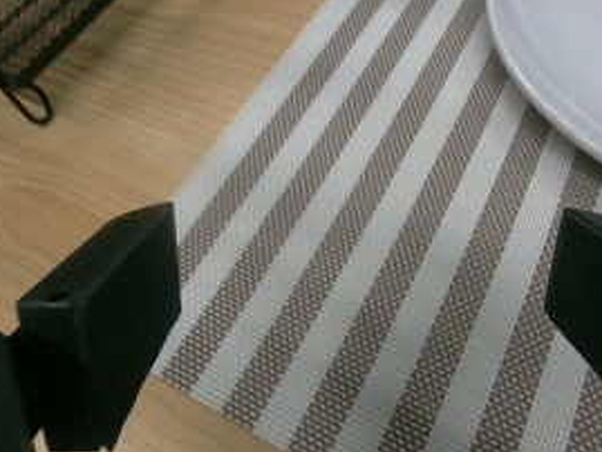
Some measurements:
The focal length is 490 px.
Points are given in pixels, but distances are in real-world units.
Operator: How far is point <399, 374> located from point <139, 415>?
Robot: 3.1 inches
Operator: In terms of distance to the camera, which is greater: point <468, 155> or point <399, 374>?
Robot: point <468, 155>
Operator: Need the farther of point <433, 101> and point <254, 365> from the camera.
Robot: point <433, 101>
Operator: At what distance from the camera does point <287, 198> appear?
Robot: 7.1 inches
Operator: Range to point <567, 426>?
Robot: 5.3 inches
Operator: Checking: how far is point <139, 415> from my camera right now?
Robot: 5.9 inches
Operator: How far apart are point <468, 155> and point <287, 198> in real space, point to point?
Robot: 2.8 inches
